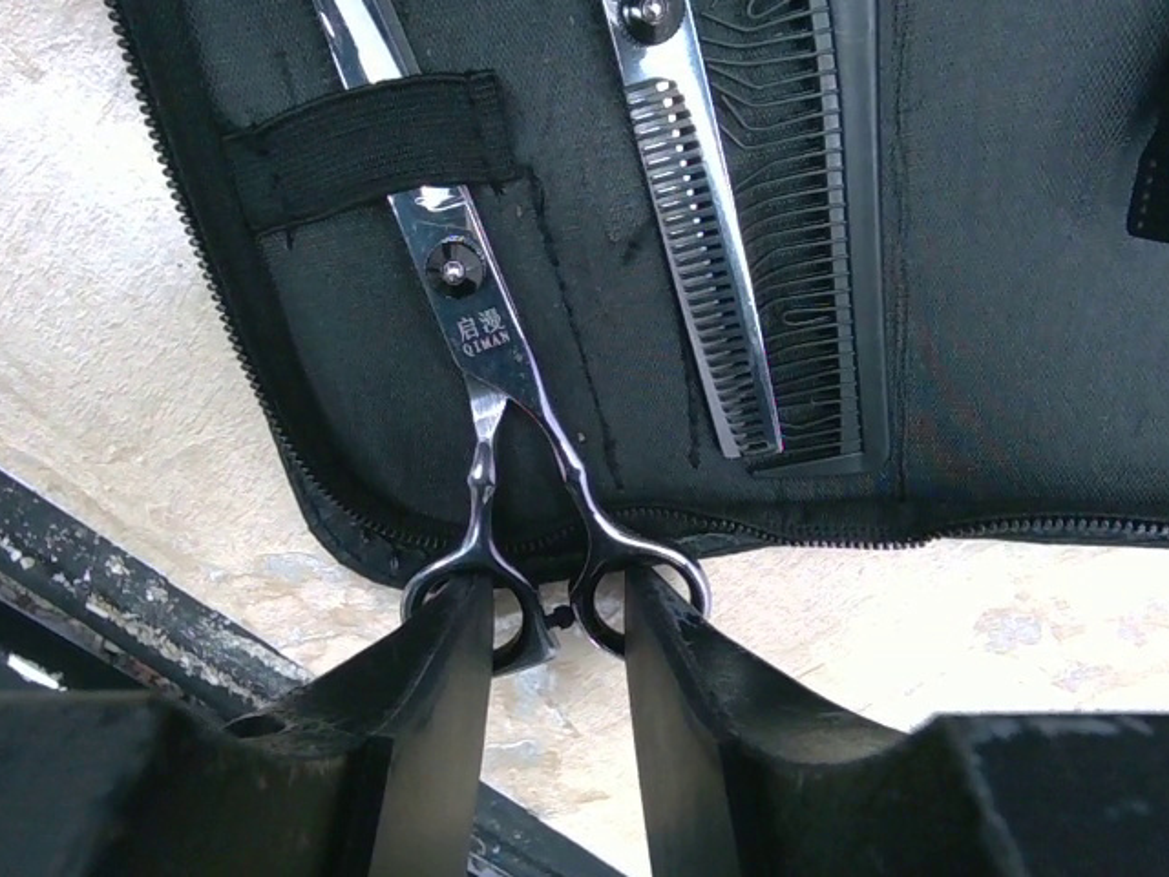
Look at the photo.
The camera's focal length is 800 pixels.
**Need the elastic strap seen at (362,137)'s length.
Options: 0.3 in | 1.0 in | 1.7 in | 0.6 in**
1.7 in

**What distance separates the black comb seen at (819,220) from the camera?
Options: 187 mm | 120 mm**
120 mm

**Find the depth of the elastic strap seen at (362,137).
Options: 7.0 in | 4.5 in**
4.5 in

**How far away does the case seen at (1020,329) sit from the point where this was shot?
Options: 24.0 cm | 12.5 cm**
12.5 cm

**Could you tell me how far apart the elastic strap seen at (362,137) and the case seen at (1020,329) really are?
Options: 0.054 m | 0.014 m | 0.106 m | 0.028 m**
0.106 m

